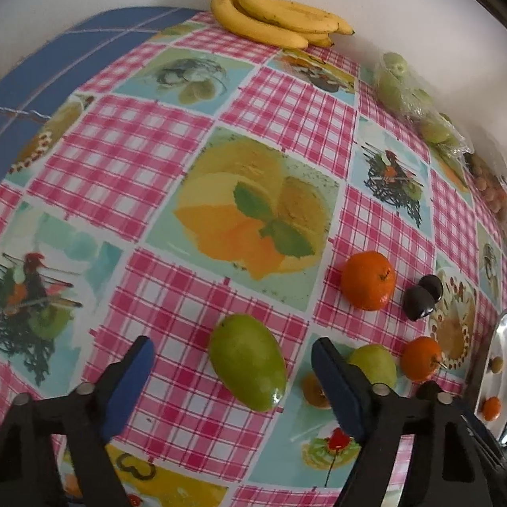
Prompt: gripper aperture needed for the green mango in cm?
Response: Around 3.5 centimetres across.

